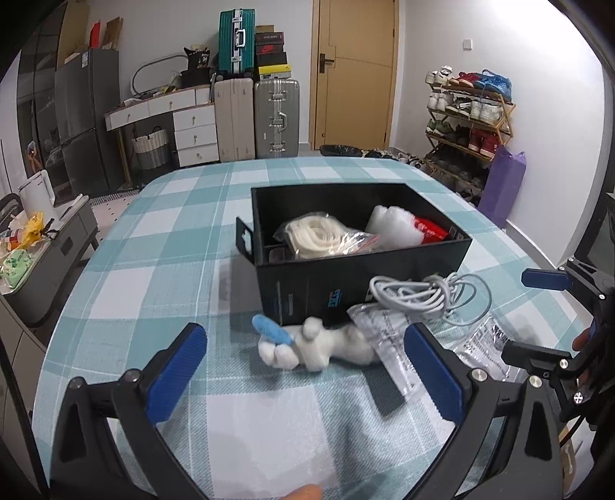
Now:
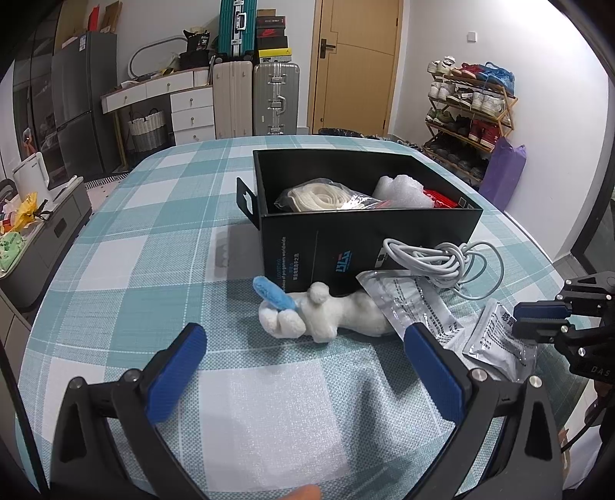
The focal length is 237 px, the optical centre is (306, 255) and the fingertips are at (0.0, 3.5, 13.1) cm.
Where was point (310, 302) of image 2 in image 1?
[303, 338]
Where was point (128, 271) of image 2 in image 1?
[138, 302]
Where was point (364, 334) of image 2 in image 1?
[354, 363]
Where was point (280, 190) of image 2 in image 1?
[278, 223]
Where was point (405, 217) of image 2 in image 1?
[392, 256]
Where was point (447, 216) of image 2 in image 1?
[436, 249]
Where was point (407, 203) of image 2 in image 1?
[396, 239]
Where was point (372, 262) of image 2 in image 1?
[362, 296]
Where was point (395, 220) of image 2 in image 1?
[381, 260]
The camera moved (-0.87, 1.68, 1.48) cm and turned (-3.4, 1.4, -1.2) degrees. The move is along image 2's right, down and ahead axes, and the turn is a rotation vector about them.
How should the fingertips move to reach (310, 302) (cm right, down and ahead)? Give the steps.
Match in image 1: (303, 338)
Lens distortion: too large to triangulate
Depth ≈ 13.2 cm
Right of the camera = (x − centre x) × depth / focal length = (310 − 306) × 13.2 / 237 = 0.2 cm
Down from the camera = (y − centre y) × depth / focal length = (302 − 255) × 13.2 / 237 = 2.6 cm
Offset = (right, down, depth) − fingertips = (0.2, 2.6, 13.2) − (0.0, 3.5, 13.1) = (0.2, -0.9, 0.1) cm
Would the fingertips close on that exact spot? yes
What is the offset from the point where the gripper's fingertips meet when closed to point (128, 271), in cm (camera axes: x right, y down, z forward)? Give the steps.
Match in image 1: (138, 302)
Lens distortion: too large to triangulate
Depth ≈ 17.4 cm
Right of the camera ≈ -16.5 cm
Down from the camera ≈ 1.4 cm
Offset = (right, down, depth) − fingertips = (-16.5, 1.4, 17.4) − (0.0, 3.5, 13.1) = (-16.5, -2.1, 4.3) cm
Would the fingertips close on that exact spot? no
